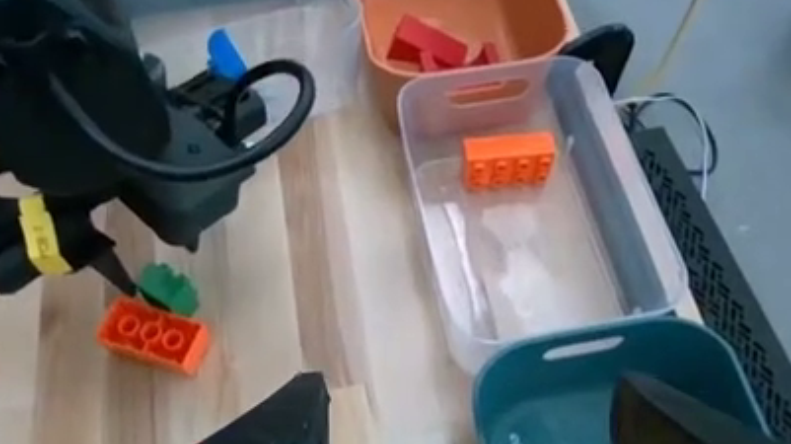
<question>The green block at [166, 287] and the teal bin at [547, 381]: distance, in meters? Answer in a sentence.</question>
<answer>That's roughly 0.25 meters.</answer>
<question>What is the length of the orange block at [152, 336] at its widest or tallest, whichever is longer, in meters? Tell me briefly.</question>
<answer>0.07 meters, roughly.</answer>
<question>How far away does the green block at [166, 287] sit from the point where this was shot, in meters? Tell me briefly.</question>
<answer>Estimated at 0.42 meters.</answer>
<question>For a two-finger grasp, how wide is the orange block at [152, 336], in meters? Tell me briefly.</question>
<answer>0.03 meters</answer>
